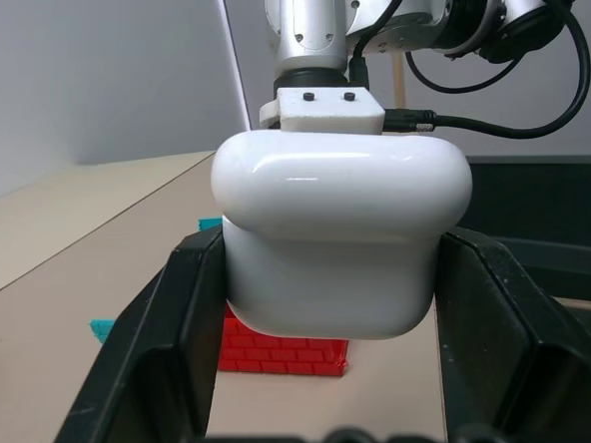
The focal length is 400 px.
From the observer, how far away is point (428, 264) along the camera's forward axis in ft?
0.28

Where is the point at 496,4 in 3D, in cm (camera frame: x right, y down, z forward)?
(14.5, -15.7, 28.1)

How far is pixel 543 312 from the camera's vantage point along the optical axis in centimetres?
6.2

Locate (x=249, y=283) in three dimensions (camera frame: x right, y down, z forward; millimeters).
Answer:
(-10, 14, 87)

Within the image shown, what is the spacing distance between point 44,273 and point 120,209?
160mm

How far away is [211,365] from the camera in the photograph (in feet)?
0.25

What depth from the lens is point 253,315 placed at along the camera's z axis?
0.09 metres

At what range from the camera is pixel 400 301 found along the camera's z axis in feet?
0.28

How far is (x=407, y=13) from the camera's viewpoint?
251 mm

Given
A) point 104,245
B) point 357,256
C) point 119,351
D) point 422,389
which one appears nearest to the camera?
point 119,351

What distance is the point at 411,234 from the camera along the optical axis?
76 millimetres

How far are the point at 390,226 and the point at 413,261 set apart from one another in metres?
0.01

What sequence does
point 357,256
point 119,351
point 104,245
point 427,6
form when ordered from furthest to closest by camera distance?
point 104,245
point 427,6
point 357,256
point 119,351

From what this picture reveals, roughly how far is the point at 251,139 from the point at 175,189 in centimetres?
50.6

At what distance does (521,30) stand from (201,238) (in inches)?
12.09

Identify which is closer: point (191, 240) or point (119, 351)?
point (119, 351)

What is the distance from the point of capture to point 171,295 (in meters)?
0.07

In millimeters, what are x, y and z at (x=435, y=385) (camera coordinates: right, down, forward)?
(63, 74, 177)

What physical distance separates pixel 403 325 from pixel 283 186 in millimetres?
43

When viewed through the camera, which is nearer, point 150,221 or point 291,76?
point 291,76

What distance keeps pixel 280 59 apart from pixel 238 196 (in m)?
0.18

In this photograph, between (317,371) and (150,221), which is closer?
(317,371)

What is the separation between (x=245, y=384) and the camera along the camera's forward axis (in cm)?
19.5
